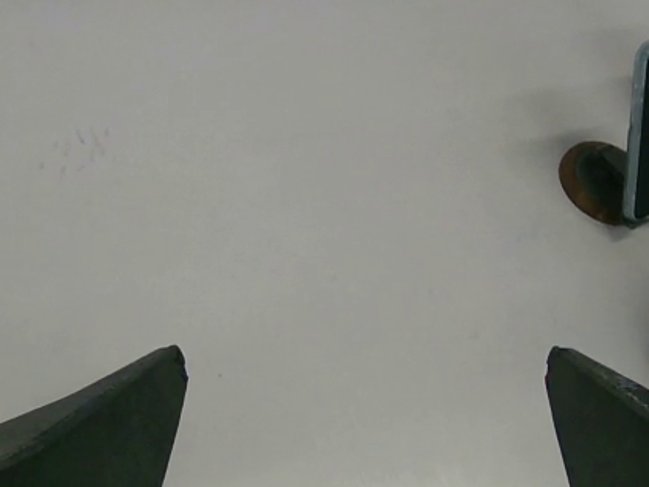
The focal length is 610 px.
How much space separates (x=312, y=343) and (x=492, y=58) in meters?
0.371

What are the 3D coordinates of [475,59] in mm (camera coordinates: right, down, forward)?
(155, -187, 628)

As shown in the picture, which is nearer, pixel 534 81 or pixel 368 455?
pixel 368 455

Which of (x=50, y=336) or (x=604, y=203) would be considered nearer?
(x=50, y=336)

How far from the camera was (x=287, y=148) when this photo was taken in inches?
21.04

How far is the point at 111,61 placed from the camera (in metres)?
0.559

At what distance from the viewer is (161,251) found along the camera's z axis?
1.539ft

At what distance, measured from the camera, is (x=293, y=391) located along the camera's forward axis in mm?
426

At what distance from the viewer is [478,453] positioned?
16.46 inches

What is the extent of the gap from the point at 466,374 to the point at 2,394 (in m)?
0.318

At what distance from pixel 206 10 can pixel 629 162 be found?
0.412 meters

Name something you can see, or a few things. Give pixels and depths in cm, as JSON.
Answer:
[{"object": "round brown stand", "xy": [590, 176], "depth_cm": 55.2}, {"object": "white table", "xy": [259, 111], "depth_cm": 55.2}]

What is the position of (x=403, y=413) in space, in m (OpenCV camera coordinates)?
(0.057, 0.122, 0.427)

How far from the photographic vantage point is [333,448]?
1.340ft

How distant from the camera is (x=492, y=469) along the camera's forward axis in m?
0.413

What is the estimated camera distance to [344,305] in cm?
46.5

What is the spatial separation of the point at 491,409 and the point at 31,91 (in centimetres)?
45.0

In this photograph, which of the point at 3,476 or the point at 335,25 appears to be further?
the point at 335,25
